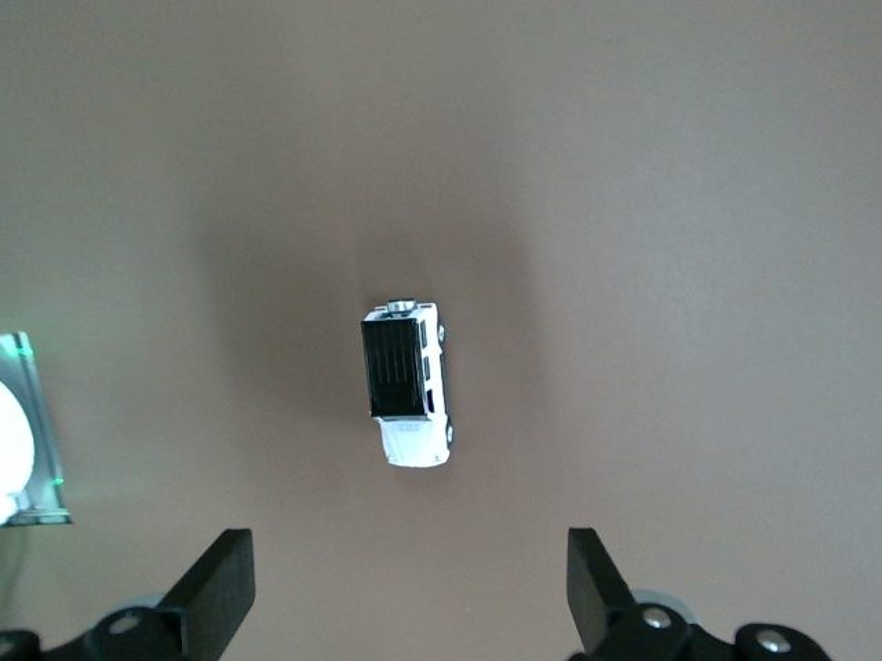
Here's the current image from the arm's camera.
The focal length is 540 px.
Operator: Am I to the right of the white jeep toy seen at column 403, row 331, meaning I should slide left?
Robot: Yes
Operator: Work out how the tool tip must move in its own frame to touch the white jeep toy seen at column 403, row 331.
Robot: 19 mm to the left, 48 mm up, 208 mm forward
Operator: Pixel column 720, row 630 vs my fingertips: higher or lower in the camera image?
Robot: Lower
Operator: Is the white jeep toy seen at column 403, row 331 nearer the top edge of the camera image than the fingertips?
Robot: Yes
